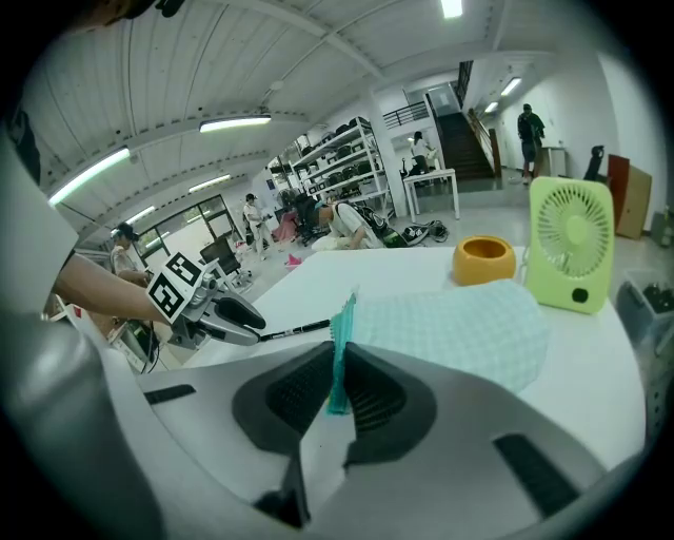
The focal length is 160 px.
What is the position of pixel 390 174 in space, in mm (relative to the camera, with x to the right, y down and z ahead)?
(1005, -1807, 2770)

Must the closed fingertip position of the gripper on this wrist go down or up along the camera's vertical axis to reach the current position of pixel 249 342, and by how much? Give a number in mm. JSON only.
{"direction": "down", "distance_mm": 70}

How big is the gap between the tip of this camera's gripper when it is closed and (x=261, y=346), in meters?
0.213

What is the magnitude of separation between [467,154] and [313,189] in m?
4.473

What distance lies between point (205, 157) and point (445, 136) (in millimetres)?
6395

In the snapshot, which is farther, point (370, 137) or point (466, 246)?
point (370, 137)

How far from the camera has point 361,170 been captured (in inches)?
104.55

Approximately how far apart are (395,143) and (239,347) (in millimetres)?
8858

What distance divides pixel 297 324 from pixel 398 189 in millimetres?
3325

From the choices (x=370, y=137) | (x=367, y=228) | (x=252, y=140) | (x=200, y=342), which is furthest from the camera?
(x=252, y=140)

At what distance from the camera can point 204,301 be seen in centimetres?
21.6

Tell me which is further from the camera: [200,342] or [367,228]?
[367,228]

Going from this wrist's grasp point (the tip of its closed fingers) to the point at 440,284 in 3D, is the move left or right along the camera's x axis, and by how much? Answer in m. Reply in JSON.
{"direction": "right", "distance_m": 0.177}

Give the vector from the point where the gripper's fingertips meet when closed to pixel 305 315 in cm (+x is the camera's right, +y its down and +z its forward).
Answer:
(-5.5, 3.9, 18.6)

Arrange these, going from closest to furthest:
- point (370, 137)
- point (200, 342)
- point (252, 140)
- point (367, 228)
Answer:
point (200, 342) → point (367, 228) → point (370, 137) → point (252, 140)

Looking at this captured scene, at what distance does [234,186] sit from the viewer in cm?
483.0

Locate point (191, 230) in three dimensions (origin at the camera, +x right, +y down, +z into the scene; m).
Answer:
(-5.015, -1.259, 4.212)

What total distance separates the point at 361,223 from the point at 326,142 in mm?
2326

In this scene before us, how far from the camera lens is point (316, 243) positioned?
274.5 cm

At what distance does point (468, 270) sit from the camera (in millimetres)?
194

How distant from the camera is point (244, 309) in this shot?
10.48 inches

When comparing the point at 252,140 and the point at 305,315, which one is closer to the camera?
the point at 305,315

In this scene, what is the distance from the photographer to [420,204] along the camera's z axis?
283.9 cm

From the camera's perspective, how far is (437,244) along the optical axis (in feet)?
5.603

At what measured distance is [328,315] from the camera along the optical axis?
272 millimetres

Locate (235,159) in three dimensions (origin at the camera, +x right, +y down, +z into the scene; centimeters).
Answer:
(-285.6, -298.2, 346.6)

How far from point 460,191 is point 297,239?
3.807m
